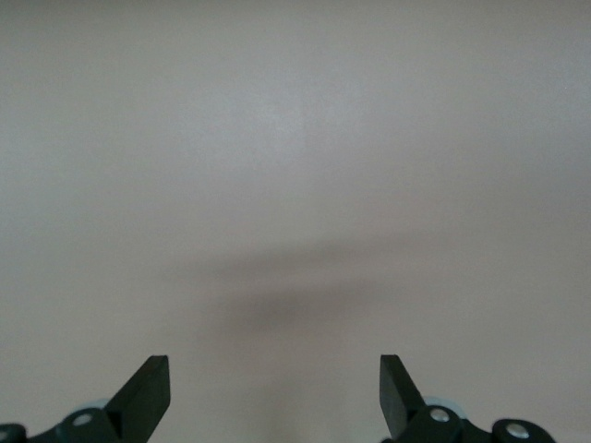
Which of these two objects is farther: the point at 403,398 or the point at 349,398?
the point at 349,398

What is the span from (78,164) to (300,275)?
1.280ft

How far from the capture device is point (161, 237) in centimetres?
57.2

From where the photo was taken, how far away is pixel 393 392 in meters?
0.126

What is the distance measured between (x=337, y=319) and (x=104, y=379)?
0.410 m

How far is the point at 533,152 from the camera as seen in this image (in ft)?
1.855

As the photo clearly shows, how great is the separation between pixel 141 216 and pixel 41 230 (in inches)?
6.42

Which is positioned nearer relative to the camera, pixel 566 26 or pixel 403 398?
pixel 403 398

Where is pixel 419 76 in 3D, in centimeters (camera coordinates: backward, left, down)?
(-54.5, -18.6, -22.9)

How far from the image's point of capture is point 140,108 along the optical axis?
0.543 metres

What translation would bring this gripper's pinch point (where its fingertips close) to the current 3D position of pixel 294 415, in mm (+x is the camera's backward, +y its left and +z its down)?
(-458, -3, 271)

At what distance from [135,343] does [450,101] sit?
64.3 cm

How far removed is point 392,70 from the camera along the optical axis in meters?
0.543

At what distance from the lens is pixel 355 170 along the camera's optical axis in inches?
22.19

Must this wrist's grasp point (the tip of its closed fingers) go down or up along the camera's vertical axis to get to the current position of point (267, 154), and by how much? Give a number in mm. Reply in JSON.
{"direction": "up", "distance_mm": 173}

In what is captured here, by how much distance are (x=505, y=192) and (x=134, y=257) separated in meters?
0.609

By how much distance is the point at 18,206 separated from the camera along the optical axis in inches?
22.01

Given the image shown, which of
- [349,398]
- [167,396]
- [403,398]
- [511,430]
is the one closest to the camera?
[511,430]

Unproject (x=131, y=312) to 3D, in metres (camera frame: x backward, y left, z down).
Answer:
(-0.589, 0.276, 0.144)

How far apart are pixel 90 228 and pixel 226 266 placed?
224mm

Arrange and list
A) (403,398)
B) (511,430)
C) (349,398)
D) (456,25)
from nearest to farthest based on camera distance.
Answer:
(511,430) < (403,398) < (456,25) < (349,398)

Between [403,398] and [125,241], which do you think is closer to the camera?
[403,398]

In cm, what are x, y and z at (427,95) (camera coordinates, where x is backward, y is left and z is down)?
(-54.9, -19.8, -20.1)

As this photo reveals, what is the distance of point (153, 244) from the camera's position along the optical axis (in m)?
0.574

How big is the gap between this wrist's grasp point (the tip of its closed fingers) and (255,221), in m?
0.417

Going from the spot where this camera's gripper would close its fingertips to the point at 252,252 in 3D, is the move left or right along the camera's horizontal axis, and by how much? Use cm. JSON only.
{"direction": "left", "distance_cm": 6.4}

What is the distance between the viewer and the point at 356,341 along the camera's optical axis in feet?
1.985
